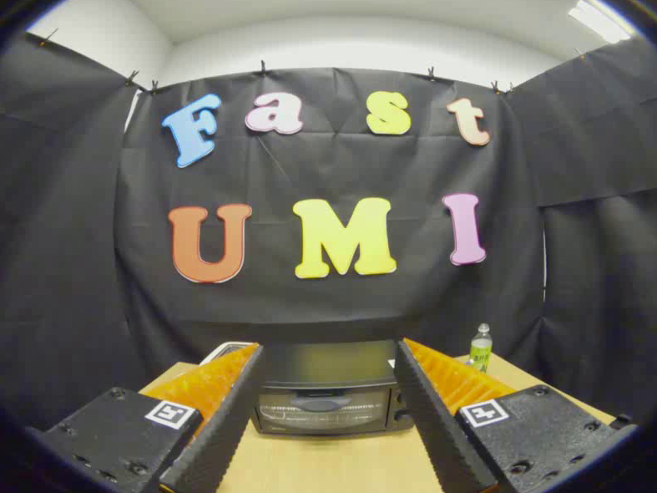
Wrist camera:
In this image, is the toaster oven at (325, 388) over 0.2m away from the camera? Answer in JSON.
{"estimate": true}
How far does the point at (416, 92) lie from the point of view of this shot, in m? Answer in JSON.
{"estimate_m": 1.175}
Say the depth of the point at (494, 190). I need it in m. Answer in JSON.
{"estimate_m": 1.049}
How far does the point at (353, 371) lie from the point of view of this shot, in m? Answer in JSON.
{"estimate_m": 0.484}
Do you think the point at (325, 153) or the bottle at (482, 347) is closer to the camera? Answer in JSON.
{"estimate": "bottle at (482, 347)"}
Please tell me the depth of the point at (366, 205) as seen from the camera. I need it in m. Answer in JSON.
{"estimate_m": 1.030}
What's the depth of the point at (436, 201) in this frame, in m? Answer in JSON.
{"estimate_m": 1.044}
